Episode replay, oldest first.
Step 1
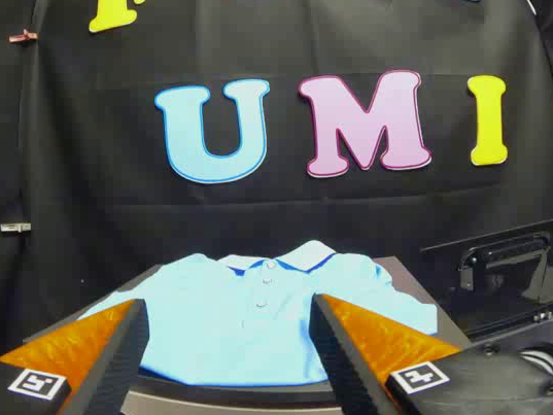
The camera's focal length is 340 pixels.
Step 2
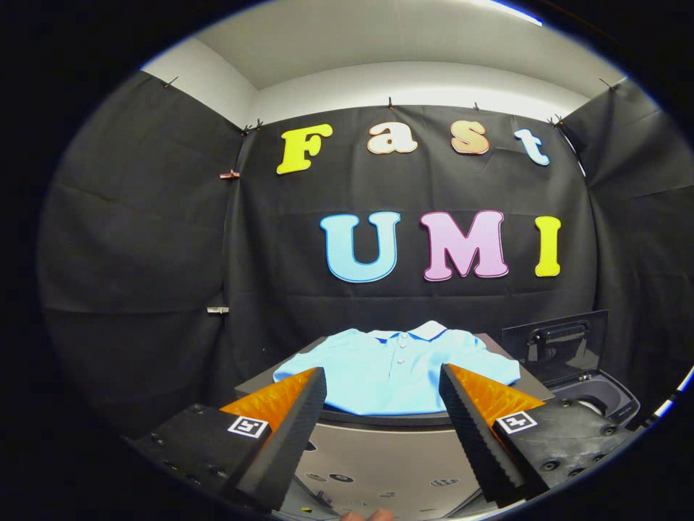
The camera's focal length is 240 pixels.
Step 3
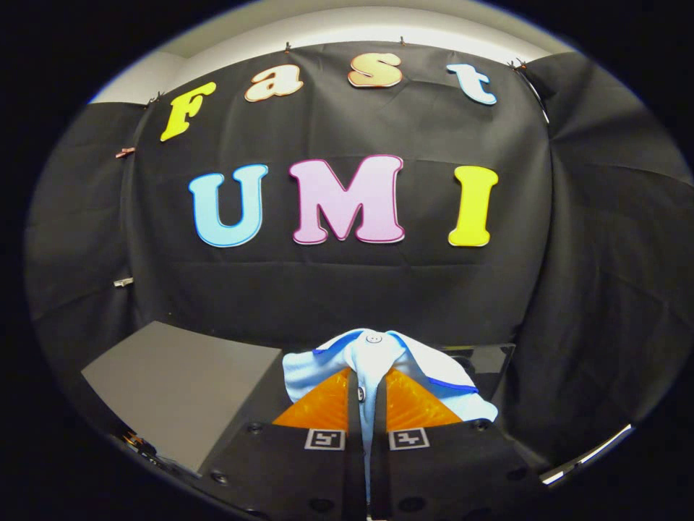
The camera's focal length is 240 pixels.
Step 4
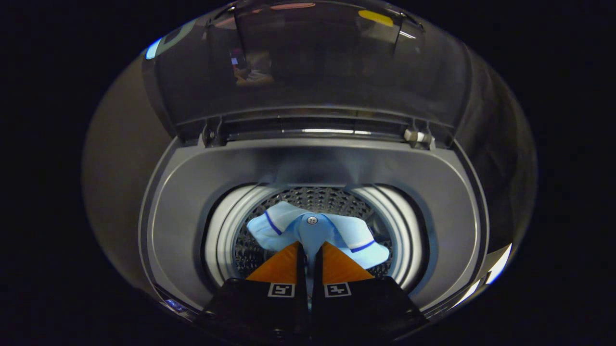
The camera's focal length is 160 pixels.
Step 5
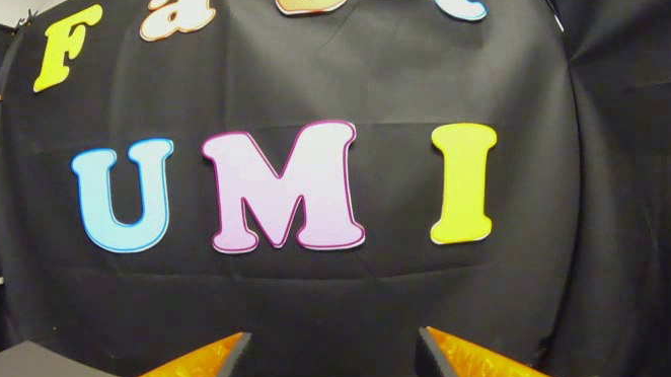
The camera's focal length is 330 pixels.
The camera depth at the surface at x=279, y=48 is 49 cm.
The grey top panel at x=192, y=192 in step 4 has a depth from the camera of 15 cm.
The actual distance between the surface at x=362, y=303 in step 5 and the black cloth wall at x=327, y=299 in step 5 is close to 6 cm.
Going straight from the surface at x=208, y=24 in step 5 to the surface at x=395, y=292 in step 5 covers 62 cm.
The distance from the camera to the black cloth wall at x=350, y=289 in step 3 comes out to 79 cm.
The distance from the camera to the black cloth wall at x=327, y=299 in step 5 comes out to 50 cm.
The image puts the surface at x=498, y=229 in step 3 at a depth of 68 cm.
